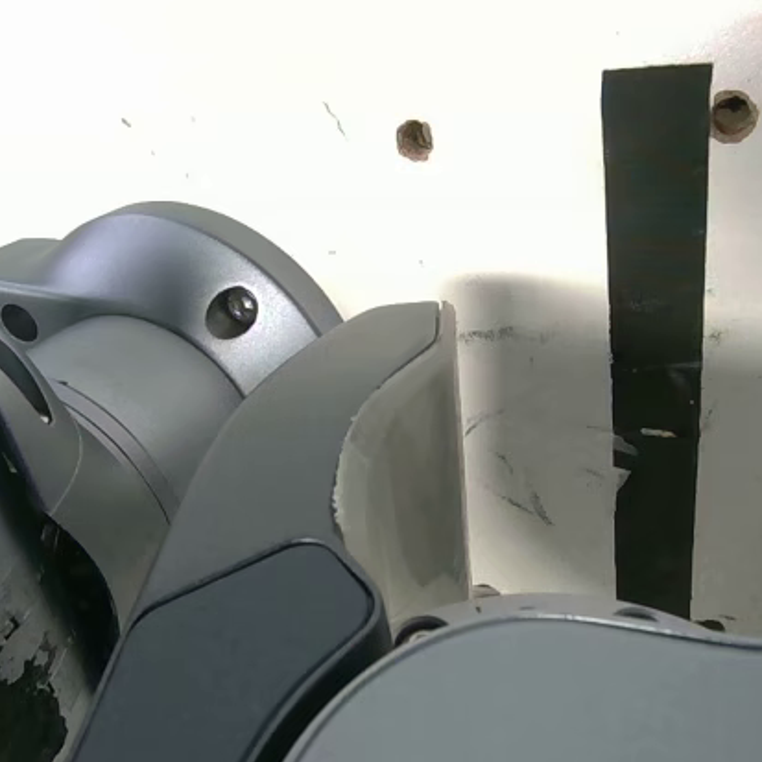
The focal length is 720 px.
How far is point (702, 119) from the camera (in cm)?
13.5
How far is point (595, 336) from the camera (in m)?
0.166
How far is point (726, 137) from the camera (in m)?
0.136
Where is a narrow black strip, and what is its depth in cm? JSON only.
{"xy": [657, 303], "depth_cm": 15.6}
